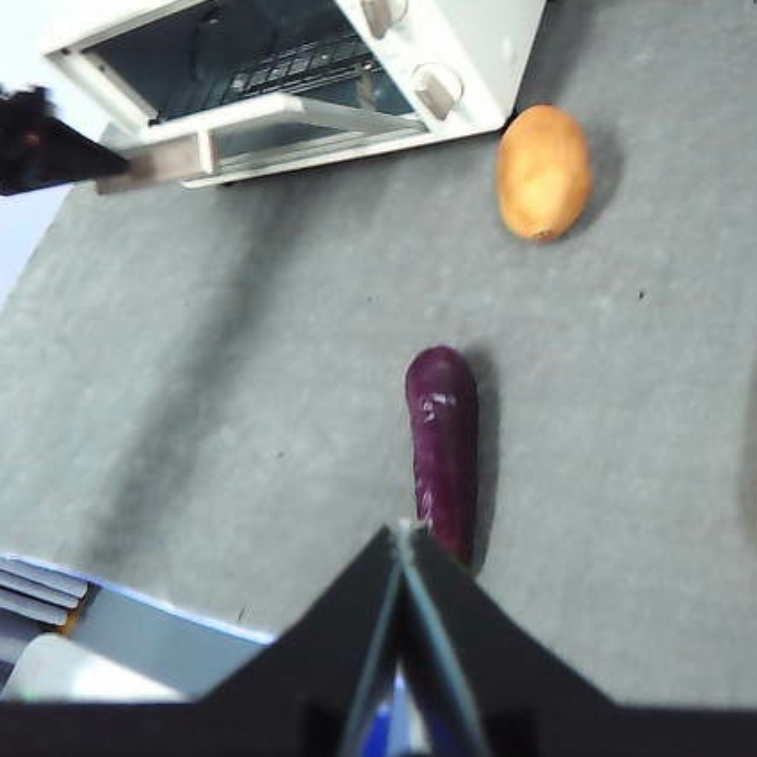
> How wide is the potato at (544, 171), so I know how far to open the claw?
0.062m
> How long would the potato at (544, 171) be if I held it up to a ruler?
0.089m
